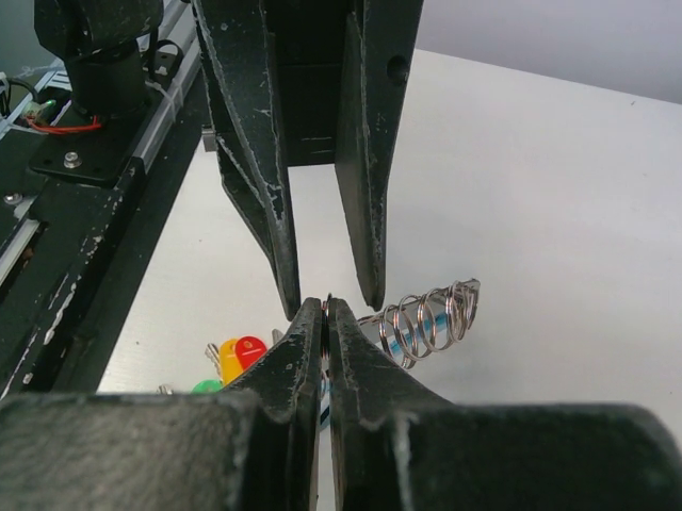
Along the camera's viewing axis, the spot at pixel x=129, y=384 is 29 centimetres out.
The direct distance between the spot at pixel x=292, y=113 and the spot at pixel x=129, y=384 works out to 21 centimetres.
Between the spot at pixel x=292, y=113 and the spot at pixel x=464, y=262, the more distant from the lens is the spot at pixel x=464, y=262.
Of the spot at pixel x=11, y=374 and the spot at pixel x=605, y=150, the one sitting further away is the spot at pixel x=605, y=150.
The range from the camera to the spot at pixel x=29, y=317 is 30 centimetres.
